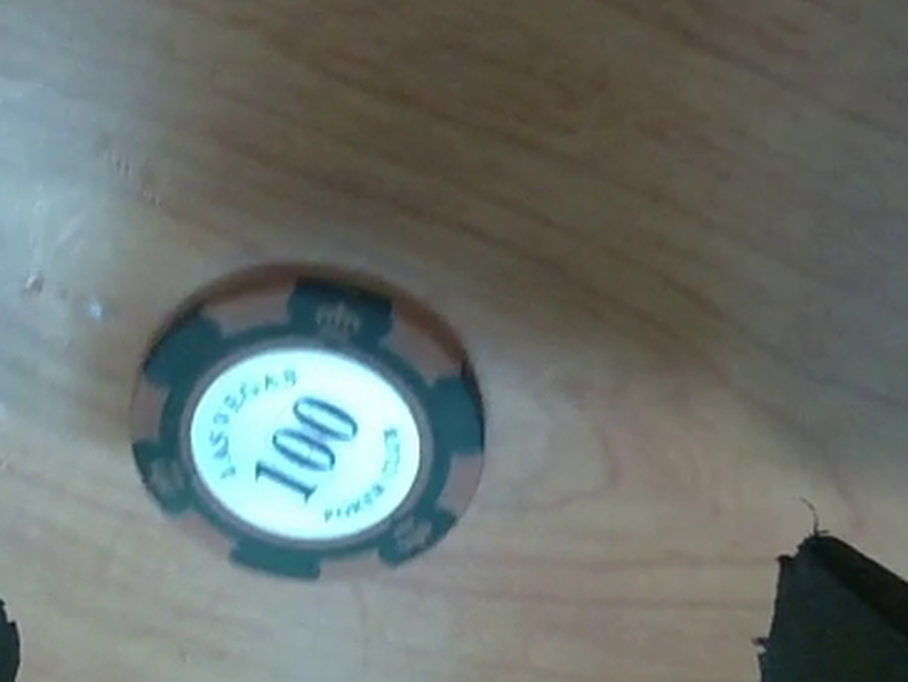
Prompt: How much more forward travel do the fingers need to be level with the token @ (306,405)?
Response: 1.7 cm

